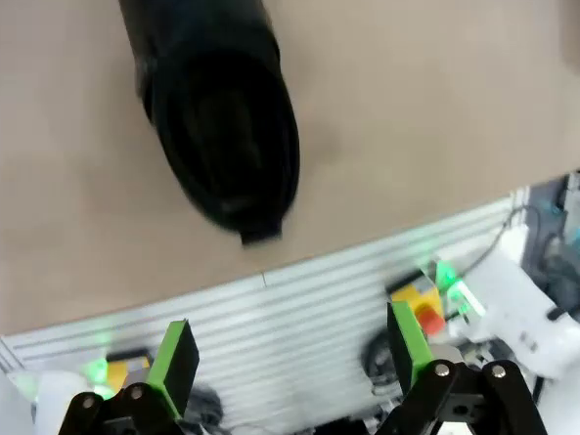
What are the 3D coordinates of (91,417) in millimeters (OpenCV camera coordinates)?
(-60, 61, 84)

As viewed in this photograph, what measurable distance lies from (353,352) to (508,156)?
468 mm

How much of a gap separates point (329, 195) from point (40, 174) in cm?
24.8

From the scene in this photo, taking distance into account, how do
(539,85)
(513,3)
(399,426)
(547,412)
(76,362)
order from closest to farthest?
1. (399,426)
2. (513,3)
3. (539,85)
4. (547,412)
5. (76,362)

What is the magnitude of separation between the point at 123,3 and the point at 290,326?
1.703 feet

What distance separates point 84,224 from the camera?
0.27m

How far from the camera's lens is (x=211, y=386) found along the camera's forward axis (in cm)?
60.2

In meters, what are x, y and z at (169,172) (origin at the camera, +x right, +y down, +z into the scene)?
(-0.094, -0.035, 0.266)

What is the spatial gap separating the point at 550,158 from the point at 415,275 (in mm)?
308

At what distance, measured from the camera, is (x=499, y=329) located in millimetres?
526

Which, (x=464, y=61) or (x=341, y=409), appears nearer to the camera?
(x=464, y=61)

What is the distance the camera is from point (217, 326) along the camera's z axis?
0.54m

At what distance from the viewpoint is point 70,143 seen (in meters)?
0.23

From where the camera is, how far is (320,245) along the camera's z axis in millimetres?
339

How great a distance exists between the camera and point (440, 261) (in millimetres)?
586

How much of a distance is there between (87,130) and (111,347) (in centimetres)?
41.1

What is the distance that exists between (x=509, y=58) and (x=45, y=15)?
0.42 metres

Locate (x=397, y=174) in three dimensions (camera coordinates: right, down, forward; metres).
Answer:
(0.102, -0.041, 0.325)

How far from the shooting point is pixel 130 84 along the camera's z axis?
22.7 centimetres

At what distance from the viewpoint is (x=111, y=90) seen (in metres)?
0.22

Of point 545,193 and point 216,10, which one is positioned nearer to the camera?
point 216,10

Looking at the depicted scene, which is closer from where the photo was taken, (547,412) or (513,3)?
(513,3)

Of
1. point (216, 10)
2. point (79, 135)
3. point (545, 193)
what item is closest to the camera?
point (216, 10)
